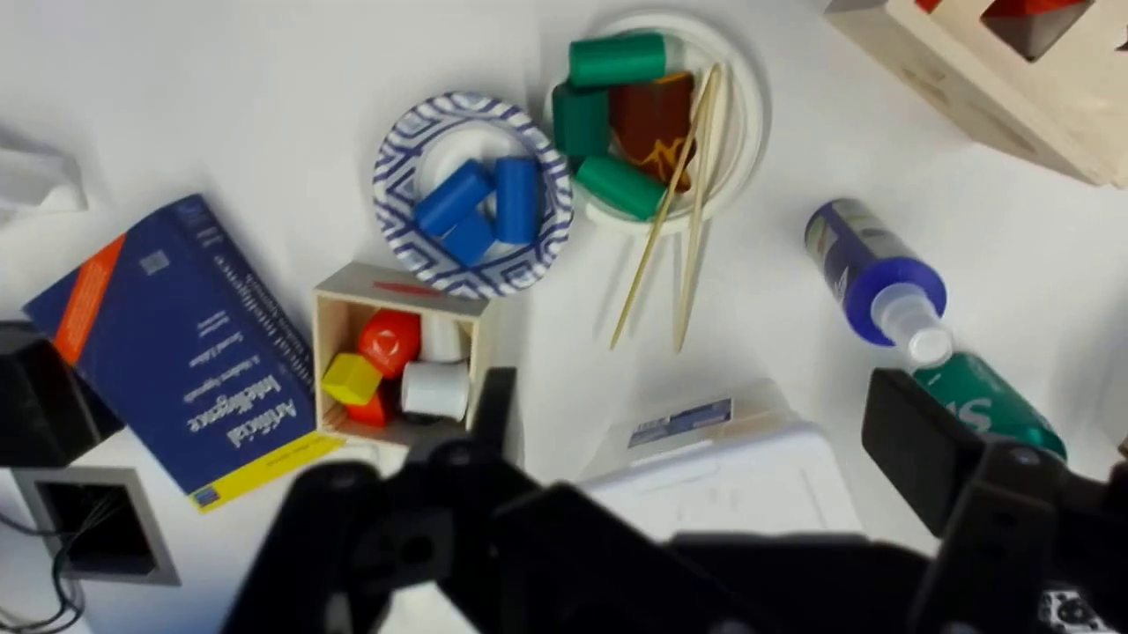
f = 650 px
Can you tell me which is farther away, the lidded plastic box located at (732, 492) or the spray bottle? the lidded plastic box
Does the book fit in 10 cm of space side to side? no
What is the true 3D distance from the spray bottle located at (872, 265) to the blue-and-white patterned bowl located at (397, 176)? 33.0 cm
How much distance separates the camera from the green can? 41.8 cm
